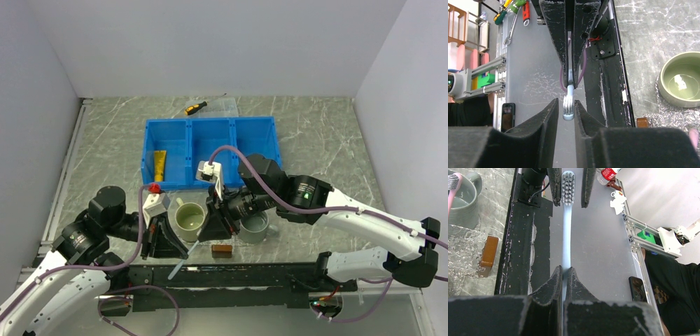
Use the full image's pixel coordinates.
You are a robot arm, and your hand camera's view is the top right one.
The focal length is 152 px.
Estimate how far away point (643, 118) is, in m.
0.304
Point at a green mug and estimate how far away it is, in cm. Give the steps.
Location: (686, 102)
Opposite edges: (687, 51), (687, 107)
Size in pixels = 107 - 51 = 56 px
Real size ≈ 10.5 cm
Depth = focal length · real size / size in pixels = 152 · 10.5 / 56 = 28.5 cm
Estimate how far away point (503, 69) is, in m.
0.708
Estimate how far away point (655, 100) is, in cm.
36.4
